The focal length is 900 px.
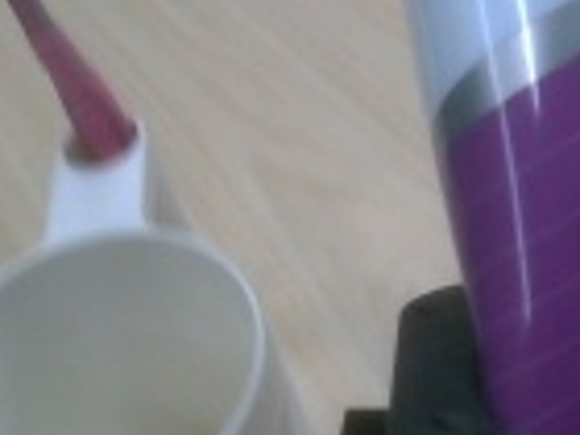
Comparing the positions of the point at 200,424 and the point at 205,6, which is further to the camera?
the point at 205,6

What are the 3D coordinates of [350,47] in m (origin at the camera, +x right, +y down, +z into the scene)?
(0.027, -0.072, 0.396)

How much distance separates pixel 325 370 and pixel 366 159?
0.308 ft

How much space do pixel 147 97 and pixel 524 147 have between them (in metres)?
0.34

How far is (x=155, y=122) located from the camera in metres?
0.39

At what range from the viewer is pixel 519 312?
2.91 inches

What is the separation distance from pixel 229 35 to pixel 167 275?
223mm

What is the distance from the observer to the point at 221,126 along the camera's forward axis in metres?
0.38

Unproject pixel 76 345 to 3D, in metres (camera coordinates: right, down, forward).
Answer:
(-0.050, 0.032, 0.228)

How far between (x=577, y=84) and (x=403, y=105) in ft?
0.98

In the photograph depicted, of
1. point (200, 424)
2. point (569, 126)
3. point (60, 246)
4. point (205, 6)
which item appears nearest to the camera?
point (569, 126)

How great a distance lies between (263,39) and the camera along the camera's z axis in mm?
412

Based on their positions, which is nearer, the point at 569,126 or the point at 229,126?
the point at 569,126

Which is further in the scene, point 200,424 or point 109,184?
point 200,424

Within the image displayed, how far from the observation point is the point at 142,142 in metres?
0.24

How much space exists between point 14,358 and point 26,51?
0.26 meters

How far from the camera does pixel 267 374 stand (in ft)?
0.60

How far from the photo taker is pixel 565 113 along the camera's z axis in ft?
0.23

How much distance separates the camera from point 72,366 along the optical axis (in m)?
0.23

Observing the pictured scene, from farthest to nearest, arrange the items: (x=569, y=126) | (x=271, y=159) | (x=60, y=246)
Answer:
(x=271, y=159), (x=60, y=246), (x=569, y=126)

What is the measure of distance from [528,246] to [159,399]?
19.5cm

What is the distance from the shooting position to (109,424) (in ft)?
0.81

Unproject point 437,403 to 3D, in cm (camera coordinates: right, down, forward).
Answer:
(1.2, 1.6, 7.4)
